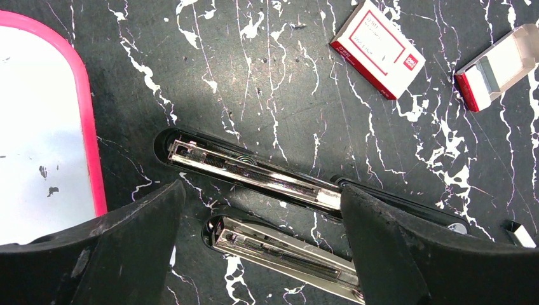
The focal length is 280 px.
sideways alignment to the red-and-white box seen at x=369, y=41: right: 8.0 centimeters
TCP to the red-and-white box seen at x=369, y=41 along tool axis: 11.1 centimeters
